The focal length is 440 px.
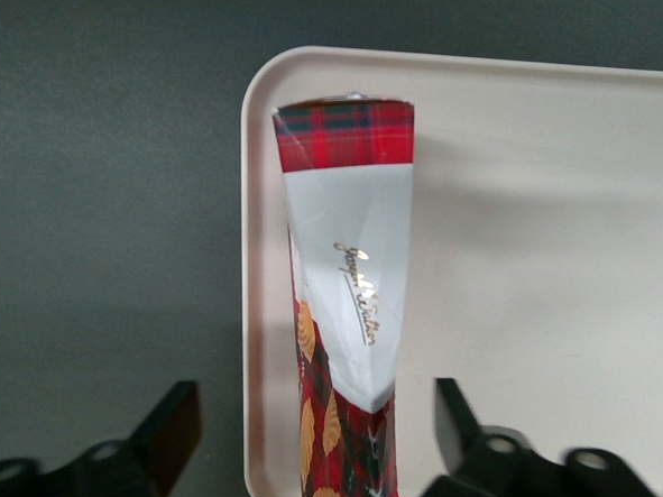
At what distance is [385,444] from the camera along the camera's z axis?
0.450 feet

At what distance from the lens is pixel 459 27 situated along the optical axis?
0.21m

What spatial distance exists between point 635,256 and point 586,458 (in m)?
0.20

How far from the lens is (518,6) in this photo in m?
0.21

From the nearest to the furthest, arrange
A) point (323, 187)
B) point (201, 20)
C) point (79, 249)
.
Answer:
point (323, 187) → point (201, 20) → point (79, 249)

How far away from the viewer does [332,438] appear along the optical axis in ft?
0.48

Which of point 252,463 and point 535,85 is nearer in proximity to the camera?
point 535,85

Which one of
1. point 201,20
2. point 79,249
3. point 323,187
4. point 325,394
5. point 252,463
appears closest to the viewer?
point 323,187

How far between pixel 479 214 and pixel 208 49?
16.3 centimetres

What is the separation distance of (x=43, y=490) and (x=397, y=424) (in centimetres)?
19.8

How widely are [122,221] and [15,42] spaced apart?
0.09 metres

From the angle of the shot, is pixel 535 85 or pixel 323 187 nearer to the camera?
pixel 323 187

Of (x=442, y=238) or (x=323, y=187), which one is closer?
(x=323, y=187)

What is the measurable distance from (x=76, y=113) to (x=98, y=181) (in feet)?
0.11

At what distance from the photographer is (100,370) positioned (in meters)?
0.25

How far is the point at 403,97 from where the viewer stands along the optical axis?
220mm

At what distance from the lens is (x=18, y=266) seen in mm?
231

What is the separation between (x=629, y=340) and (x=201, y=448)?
26.6 cm

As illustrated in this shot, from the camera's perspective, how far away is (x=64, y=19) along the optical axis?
206 mm

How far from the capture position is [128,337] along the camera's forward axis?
243mm

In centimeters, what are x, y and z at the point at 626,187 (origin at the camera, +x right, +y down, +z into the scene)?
(16.5, -3.4, 23.6)

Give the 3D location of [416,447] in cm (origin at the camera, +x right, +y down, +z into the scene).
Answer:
(5.2, 12.2, 26.5)

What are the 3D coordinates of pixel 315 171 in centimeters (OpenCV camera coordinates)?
(-0.4, -2.1, 12.1)
